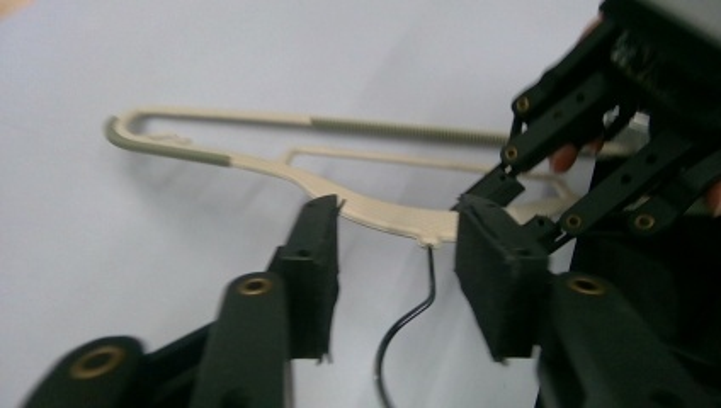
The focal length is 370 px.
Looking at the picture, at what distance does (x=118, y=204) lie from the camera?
233mm

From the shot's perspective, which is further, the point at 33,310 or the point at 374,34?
the point at 374,34

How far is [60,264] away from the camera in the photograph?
0.698 feet

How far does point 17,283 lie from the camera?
207 millimetres

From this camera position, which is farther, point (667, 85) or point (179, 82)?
point (179, 82)

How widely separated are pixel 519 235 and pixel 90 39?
386 mm

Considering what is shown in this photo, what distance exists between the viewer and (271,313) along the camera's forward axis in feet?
0.207

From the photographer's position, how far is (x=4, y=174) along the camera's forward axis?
245mm

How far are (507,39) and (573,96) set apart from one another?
0.634 feet

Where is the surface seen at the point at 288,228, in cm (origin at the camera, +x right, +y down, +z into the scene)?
(-4.4, 1.5, 22.4)

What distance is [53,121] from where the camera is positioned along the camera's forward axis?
0.880ft

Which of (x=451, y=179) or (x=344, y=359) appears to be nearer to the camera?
(x=344, y=359)

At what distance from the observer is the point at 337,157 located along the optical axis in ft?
0.828

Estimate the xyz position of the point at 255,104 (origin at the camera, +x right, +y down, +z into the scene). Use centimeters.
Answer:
(-7.9, -7.5, 27.7)

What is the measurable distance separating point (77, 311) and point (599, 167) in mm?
328

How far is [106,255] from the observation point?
215 mm

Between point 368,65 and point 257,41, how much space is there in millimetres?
99
